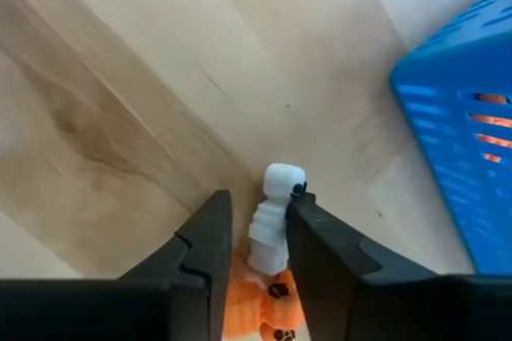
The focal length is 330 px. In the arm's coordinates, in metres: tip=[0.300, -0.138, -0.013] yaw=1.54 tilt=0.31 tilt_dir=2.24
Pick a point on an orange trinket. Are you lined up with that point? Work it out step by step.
Orange trinket: at (257, 302)
Spot straight below the gripper: (264, 211)
Gap right in the picture ≈ -0.005 m
Gap up in the picture ≈ -0.024 m
Picture right, in the arm's axes = (cos(yaw), sin(yaw)) = (cos(1.54), sin(1.54)) = (0.031, 1.000)
Picture up, in the arm's axes = (-sin(yaw), cos(yaw)) = (-1.000, 0.031)
Move = gap right * picture right + gap up * picture up = -0.005 * (0.031, 1.000) + (-0.024) * (-1.000, 0.031) = (0.024, -0.006) m
Target = tip + move = (0.300, -0.138) + (0.024, -0.006) = (0.324, -0.144) m
Length of the move = sqrt(0.024^2 + (-0.006)^2) = 0.025 m
Lined up (within 0.02 m)? 0.025 >= 0.02, so no
